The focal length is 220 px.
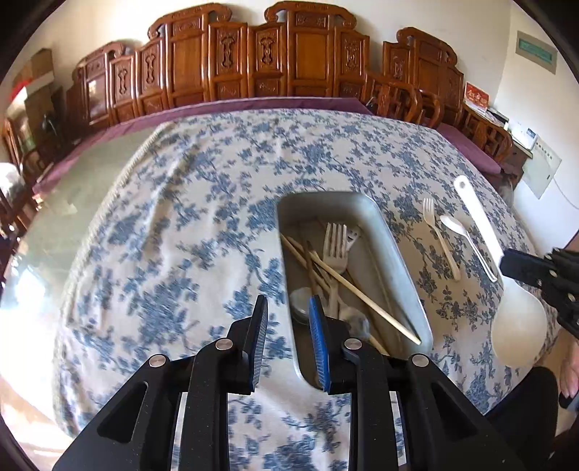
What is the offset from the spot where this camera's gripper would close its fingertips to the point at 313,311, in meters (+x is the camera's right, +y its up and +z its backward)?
(0.013, 0.002, 0.022)

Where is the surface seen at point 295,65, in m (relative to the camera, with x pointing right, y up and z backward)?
(0.033, 1.012, -0.945)

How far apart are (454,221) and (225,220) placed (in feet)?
1.213

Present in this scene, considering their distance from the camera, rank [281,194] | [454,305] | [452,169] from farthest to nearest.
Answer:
[452,169]
[281,194]
[454,305]

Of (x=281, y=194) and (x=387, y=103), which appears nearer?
(x=281, y=194)

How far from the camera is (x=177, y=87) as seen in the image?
936mm

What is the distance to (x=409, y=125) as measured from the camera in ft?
2.047

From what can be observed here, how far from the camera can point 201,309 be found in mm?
222

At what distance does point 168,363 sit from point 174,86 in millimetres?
1449

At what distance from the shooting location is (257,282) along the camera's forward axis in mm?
246

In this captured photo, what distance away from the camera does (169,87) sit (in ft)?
3.031

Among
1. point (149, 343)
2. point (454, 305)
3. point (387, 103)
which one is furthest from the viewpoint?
point (387, 103)

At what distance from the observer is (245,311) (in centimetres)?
22.3

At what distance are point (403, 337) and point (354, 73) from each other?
4.544 ft

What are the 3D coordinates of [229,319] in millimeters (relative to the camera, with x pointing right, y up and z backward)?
(-62, -76, -217)

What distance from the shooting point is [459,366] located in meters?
0.179

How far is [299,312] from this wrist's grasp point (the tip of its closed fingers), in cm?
8.8

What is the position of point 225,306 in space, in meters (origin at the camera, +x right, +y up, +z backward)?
(-0.068, -0.064, -0.226)

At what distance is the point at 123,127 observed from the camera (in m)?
0.896

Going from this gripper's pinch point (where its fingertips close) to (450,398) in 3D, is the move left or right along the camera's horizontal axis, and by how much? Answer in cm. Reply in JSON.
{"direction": "right", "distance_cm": 5.2}

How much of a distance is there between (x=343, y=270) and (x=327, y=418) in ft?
0.527

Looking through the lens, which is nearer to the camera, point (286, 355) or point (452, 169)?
point (286, 355)

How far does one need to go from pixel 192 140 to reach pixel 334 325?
0.531 m

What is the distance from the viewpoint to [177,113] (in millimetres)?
925

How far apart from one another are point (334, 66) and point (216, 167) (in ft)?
3.677

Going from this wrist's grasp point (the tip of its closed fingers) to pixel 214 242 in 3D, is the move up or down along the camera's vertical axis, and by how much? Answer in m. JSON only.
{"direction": "up", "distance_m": 0.040}
